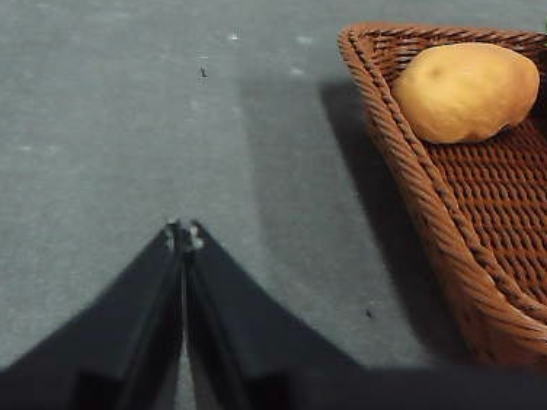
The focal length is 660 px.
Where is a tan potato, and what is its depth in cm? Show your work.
Location: (458, 93)
Endpoints: (463, 44), (469, 141)
Size in pixels = √((469 - 463)² + (141 - 44)²) = 97 px
Physical size ≈ 6.2 cm
Distance = focal length × physical size / size in pixels = 660 × 6.2 / 97 = 42.2 cm
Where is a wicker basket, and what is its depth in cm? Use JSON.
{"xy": [537, 272], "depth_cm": 32.3}
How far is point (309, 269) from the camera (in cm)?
33.2
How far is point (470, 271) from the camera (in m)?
0.250
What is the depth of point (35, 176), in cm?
38.7
